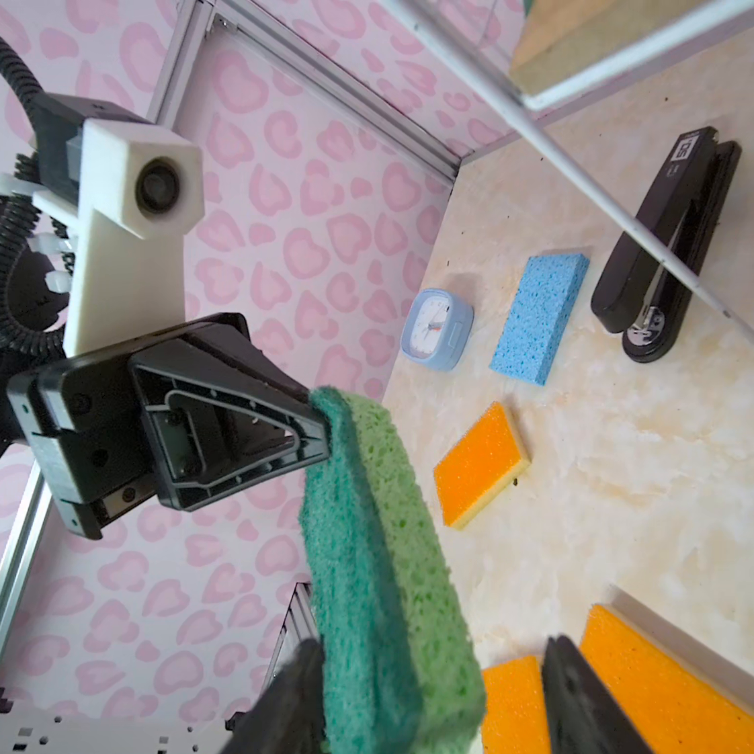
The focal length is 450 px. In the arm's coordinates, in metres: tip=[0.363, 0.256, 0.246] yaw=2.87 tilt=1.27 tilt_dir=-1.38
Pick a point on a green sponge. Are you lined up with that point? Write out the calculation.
Green sponge: at (404, 698)
Spot straight below the gripper: (426, 663)
Offset right in the picture ≈ -0.003 m
Offset up in the picture ≈ -0.006 m
Picture right, in the arm's axes = (cos(yaw), sin(yaw)) = (cos(2.87), sin(2.87)) = (-0.963, 0.268)
Picture up, in the arm's axes = (-sin(yaw), cos(yaw)) = (-0.268, -0.963)
Move = offset right · picture right + offset up · picture up = -0.003 · (-0.963, 0.268) + (-0.006) · (-0.268, -0.963) = (0.004, 0.005) m
New position = tip + move = (0.363, 0.256) + (0.004, 0.005) = (0.367, 0.261) m
Length of the move = √(0.004² + 0.005²) = 0.006 m
Lined up (within 0.02 m)? 0.006 < 0.02, so yes
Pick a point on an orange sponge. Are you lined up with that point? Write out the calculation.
Orange sponge: at (485, 460)
Spot straight below the gripper: (426, 663)
Offset right in the picture ≈ -0.207 m (measured in the arm's xy plane; from this camera angle, the point appears right of the landing spot)
Offset up in the picture ≈ 0.184 m
Picture right, in the arm's axes = (cos(yaw), sin(yaw)) = (cos(2.87), sin(2.87)) = (-0.963, 0.268)
Picture up, in the arm's axes = (-sin(yaw), cos(yaw)) = (-0.268, -0.963)
Move = offset right · picture right + offset up · picture up = -0.207 · (-0.963, 0.268) + 0.184 · (-0.268, -0.963) = (0.150, -0.233) m
New position = tip + move = (0.363, 0.256) + (0.150, -0.233) = (0.513, 0.023) m
Length of the move = √(0.150² + (-0.233)²) = 0.277 m
Lined up (within 0.02 m)? 0.277 ≥ 0.02, so no
